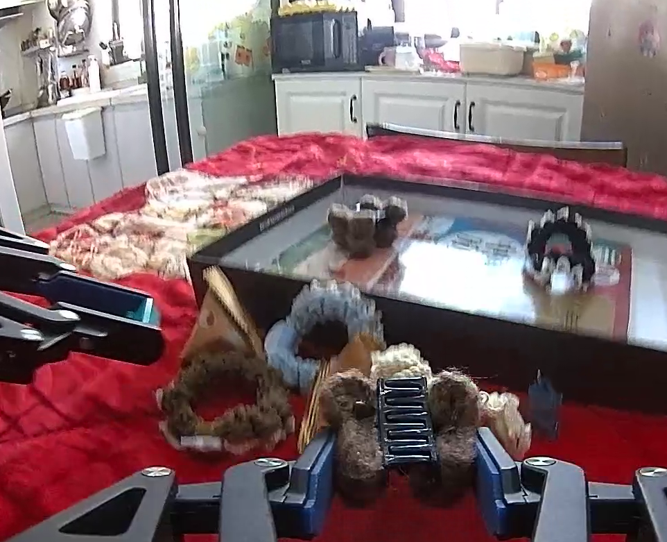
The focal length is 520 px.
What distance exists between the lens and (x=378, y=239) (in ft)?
1.336

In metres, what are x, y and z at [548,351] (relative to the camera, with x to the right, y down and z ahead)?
(0.103, 0.038, 0.232)

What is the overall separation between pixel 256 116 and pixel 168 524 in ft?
8.058

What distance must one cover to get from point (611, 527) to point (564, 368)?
166 mm

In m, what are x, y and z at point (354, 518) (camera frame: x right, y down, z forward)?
(0.006, 0.095, 0.185)

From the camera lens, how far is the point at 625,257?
1.198 ft

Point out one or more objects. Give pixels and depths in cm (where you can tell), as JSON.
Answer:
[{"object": "red quilt", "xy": [28, 432], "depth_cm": 24.5}, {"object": "brown scrunchie", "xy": [225, 404]}, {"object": "brown fuzzy hair clip", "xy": [405, 429], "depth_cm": 12.7}, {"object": "small dark blue binder clip", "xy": [542, 407], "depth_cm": 21.4}]

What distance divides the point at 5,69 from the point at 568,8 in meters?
3.902

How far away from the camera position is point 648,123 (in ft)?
3.934

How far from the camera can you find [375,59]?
2108mm

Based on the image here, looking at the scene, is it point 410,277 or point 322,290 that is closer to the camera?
point 322,290

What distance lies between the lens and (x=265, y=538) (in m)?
0.067

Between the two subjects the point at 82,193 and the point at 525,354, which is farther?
the point at 82,193

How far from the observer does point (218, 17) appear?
2.102m

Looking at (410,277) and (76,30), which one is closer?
(410,277)

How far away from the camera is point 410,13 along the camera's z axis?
2.267m

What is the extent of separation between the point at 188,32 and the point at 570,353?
2155mm

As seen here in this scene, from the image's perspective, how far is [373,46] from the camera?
2.087m
